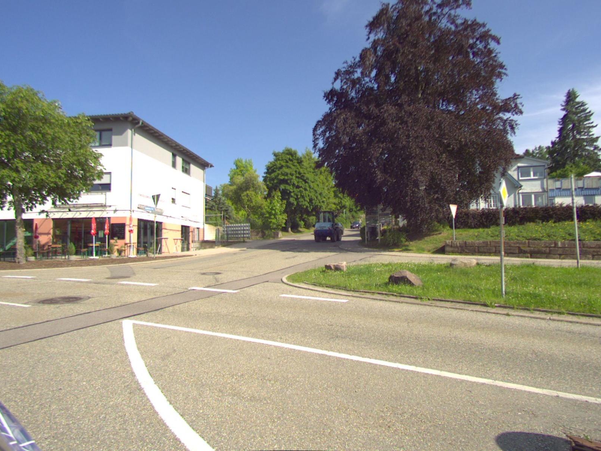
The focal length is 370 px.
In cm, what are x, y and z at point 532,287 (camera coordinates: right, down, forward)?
(555, 144, 910)

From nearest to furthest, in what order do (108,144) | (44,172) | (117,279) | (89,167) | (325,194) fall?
(117,279), (44,172), (89,167), (108,144), (325,194)

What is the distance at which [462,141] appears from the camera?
71.8 ft

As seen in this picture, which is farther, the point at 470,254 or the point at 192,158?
the point at 192,158

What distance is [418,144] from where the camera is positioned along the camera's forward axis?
21.0 metres

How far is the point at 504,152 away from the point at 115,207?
2397cm

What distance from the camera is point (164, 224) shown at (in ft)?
95.2

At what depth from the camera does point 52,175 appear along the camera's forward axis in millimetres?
16905

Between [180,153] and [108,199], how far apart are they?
29.9 ft

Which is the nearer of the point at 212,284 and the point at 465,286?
the point at 465,286

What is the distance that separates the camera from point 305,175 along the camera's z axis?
47.5 meters

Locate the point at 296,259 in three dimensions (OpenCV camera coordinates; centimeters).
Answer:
(-20, 181, 2090)

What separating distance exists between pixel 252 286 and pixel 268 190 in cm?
3743

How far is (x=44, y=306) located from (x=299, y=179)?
40977 millimetres

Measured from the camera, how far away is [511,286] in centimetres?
923

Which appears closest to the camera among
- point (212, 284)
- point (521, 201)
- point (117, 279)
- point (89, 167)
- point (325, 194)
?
point (212, 284)

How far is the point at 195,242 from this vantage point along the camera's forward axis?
35.0 m

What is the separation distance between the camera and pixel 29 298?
30.9ft

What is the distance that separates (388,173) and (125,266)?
15476 mm

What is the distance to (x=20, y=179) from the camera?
16427mm

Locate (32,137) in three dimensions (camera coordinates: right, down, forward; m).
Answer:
(-11.50, -3.68, 15.89)

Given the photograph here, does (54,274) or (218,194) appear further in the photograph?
(218,194)

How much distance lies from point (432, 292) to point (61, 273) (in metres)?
15.3
